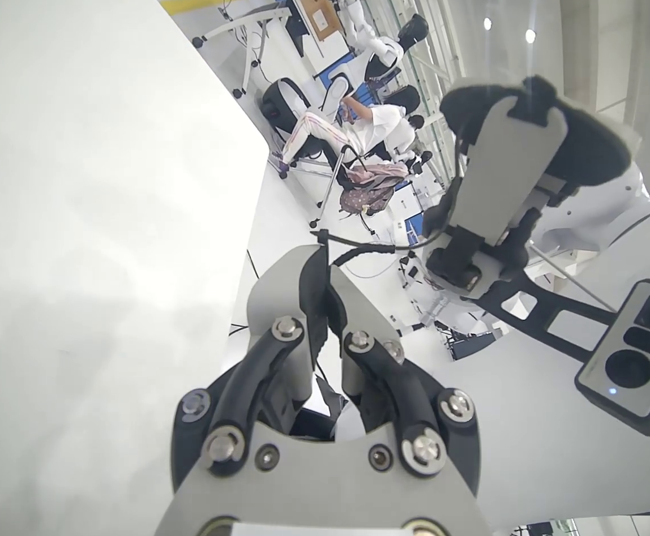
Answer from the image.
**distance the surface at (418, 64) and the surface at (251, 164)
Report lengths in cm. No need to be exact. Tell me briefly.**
~625cm

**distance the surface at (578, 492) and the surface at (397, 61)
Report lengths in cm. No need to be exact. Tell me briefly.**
~272cm

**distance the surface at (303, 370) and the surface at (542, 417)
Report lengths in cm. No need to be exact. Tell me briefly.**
~32cm

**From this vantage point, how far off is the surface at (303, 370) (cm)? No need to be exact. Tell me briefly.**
Around 9cm.

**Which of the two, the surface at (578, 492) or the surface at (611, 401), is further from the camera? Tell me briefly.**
I think the surface at (578, 492).

